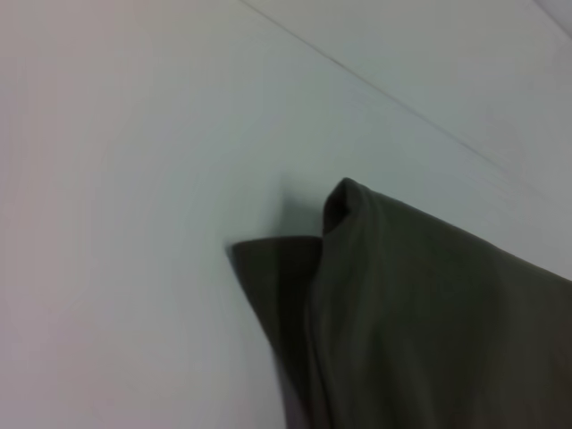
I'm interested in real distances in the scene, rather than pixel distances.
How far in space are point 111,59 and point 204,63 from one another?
54 millimetres

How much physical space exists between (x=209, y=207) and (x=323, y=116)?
12.1 centimetres

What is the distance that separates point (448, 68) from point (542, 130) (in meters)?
0.171

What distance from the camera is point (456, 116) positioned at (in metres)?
0.458

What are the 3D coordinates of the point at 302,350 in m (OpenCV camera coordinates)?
(0.009, 0.053, 0.218)

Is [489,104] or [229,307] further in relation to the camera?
[489,104]

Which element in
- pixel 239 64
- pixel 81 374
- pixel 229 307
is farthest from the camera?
pixel 239 64

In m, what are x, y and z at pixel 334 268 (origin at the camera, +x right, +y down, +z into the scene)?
(0.024, 0.022, 0.240)

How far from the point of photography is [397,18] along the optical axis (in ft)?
1.571

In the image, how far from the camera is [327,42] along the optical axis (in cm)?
37.0

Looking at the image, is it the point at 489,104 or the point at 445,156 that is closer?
the point at 445,156

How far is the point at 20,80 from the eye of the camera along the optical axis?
0.641 ft

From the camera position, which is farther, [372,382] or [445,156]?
[445,156]

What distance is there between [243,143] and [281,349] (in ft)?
0.330

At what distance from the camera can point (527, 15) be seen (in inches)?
34.74

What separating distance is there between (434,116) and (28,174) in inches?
12.88

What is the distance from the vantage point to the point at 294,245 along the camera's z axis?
0.795ft

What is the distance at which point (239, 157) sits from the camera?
25.3 cm

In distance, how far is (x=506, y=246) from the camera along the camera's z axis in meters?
0.392

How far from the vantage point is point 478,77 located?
1.806ft

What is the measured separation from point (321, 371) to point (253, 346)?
0.099 feet

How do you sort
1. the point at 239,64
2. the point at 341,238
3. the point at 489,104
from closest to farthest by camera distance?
the point at 341,238, the point at 239,64, the point at 489,104

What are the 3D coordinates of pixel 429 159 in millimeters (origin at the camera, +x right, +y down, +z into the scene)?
(105, -41, 382)
